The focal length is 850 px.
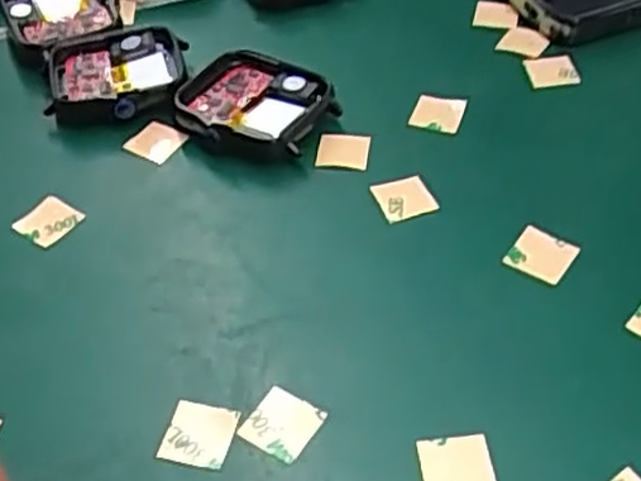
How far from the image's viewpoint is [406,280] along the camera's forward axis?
8.86 inches

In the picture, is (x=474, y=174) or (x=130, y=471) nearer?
(x=130, y=471)

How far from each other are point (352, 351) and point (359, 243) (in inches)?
1.43

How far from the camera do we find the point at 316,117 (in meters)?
0.26

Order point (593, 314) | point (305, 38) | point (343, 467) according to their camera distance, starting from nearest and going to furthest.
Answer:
point (343, 467) → point (593, 314) → point (305, 38)

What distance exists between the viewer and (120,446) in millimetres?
193

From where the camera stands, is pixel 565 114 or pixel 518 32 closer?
pixel 565 114

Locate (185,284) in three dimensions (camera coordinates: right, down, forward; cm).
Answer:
(-3.6, 1.2, 22.6)

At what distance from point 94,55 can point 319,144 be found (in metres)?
0.09

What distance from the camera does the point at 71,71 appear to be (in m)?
0.28

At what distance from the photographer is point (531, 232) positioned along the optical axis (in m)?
0.23

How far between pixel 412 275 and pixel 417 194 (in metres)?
0.03

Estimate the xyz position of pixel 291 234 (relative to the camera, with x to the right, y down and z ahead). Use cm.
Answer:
(-0.8, -0.2, 23.8)

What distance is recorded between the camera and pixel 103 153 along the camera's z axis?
0.27 m

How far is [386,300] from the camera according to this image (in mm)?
221

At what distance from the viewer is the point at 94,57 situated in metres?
0.29

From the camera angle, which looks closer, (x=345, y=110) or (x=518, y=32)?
(x=345, y=110)

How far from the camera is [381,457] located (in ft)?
0.62

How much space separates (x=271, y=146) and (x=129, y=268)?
56mm

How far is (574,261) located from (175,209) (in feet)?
0.37

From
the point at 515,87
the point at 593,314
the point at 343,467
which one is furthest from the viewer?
the point at 515,87

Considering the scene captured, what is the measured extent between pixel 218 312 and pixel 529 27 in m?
0.16

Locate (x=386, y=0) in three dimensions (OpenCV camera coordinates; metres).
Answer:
(0.025, -0.091, 0.322)
